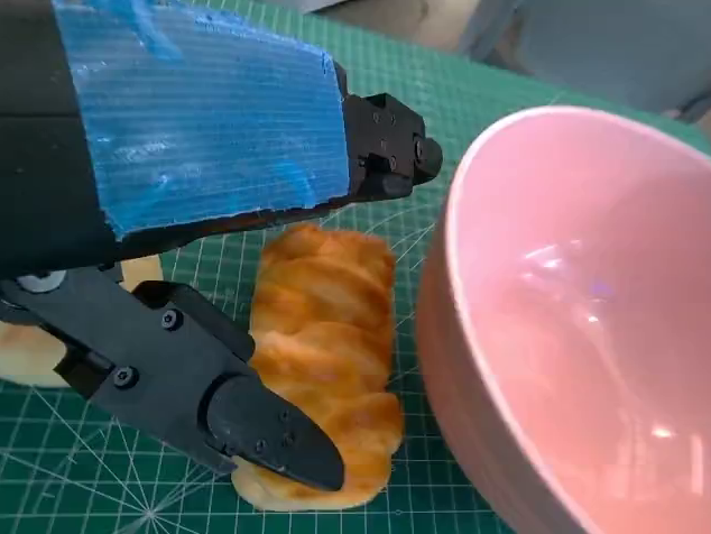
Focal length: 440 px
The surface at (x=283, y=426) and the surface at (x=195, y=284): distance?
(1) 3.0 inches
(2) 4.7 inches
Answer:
2
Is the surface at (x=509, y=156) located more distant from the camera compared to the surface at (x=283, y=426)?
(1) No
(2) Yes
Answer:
2
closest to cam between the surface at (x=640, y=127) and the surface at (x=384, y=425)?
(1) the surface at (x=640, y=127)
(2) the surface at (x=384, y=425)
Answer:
2
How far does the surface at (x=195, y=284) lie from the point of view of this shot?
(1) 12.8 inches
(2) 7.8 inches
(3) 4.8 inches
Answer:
2
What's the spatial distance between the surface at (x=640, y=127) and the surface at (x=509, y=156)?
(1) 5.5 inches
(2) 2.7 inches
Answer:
2
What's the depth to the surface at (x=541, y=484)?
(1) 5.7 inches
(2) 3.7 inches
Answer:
2
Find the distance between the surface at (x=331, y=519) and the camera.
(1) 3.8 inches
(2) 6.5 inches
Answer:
2
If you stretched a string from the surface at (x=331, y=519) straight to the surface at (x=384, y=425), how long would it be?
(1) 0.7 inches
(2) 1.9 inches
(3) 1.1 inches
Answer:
2
